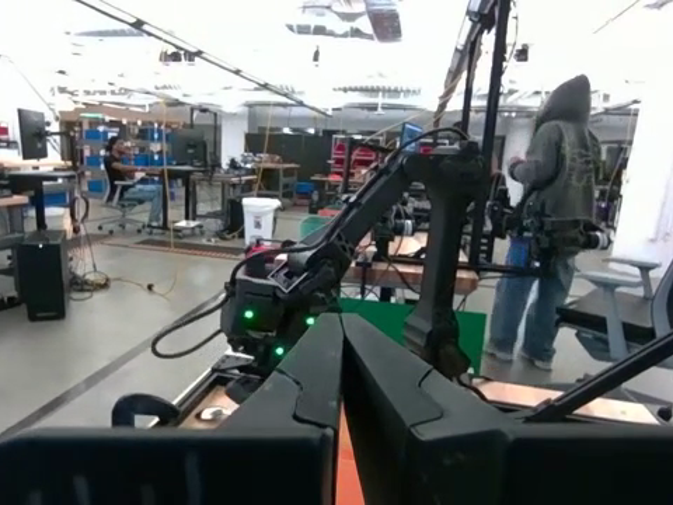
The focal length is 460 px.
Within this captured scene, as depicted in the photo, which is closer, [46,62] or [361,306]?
[361,306]

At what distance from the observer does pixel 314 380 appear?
7.0cm

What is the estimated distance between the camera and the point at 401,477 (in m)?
0.064

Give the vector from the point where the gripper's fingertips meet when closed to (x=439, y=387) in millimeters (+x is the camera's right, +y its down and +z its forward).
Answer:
(14, 0, -41)

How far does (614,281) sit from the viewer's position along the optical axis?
2.164m

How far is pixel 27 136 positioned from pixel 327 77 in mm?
3210

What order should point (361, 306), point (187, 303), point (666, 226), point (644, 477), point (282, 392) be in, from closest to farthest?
1. point (644, 477)
2. point (282, 392)
3. point (361, 306)
4. point (187, 303)
5. point (666, 226)

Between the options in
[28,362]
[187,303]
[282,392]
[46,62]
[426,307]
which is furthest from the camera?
[46,62]

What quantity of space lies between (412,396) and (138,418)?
69.0cm

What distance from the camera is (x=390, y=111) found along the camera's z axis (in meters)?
5.371

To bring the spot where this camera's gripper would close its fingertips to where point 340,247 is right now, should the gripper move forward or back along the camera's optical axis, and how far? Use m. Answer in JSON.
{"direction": "forward", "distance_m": 0.486}

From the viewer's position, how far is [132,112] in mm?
5472

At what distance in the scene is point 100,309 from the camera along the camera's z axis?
11.417 feet

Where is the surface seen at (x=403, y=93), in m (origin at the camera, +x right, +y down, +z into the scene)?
(0.744, -1.810, 5.249)

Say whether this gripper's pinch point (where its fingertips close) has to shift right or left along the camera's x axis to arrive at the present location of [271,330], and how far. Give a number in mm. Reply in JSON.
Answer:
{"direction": "left", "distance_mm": 87}

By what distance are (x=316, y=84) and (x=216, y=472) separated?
568.8 cm

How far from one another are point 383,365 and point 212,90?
5983mm

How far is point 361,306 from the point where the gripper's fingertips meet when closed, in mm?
1610

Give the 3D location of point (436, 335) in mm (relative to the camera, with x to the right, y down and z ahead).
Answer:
(145, 122, 676)

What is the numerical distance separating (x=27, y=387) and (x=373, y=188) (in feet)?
8.292

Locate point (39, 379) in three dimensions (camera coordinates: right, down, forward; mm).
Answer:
(-1651, 707, 2377)

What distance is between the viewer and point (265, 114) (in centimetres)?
556.9

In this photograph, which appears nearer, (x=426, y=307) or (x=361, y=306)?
(x=426, y=307)

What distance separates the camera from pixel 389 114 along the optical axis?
5.382m

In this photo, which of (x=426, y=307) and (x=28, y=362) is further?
(x=28, y=362)

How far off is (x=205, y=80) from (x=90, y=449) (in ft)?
19.813

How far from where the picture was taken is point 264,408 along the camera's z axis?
6.1 cm
